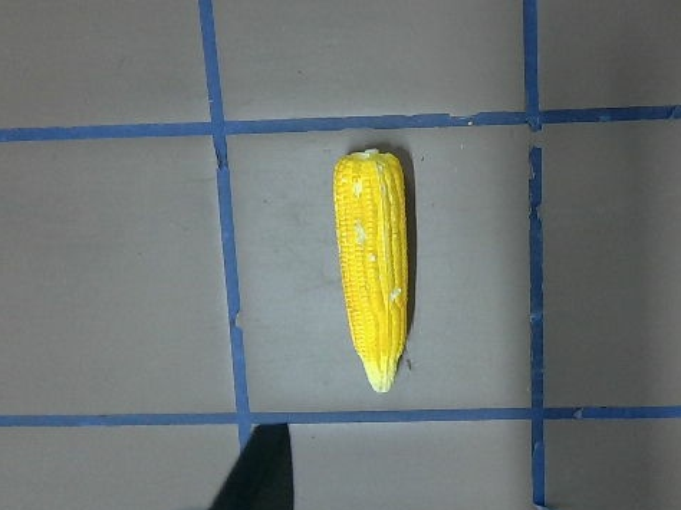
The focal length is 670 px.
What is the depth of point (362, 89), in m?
0.498
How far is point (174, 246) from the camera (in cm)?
52.4
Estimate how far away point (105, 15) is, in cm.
49.4
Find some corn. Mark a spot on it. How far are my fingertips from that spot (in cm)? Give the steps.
Where the fingertips would meet: pixel (489, 437), depth ≈ 16.0 cm
Corn: pixel (372, 267), depth ≈ 47.3 cm
Ahead = object depth - fingertip depth = 47.3 - 16.0 = 31.3 cm
Right of the fingertips ≈ -5.8 cm
Down from the fingertips ≈ -0.8 cm
Straight-line distance = sqrt(ahead^2 + right^2 + down^2) = sqrt(31.3^2 + (-5.8)^2 + (-0.8)^2) = 31.8 cm
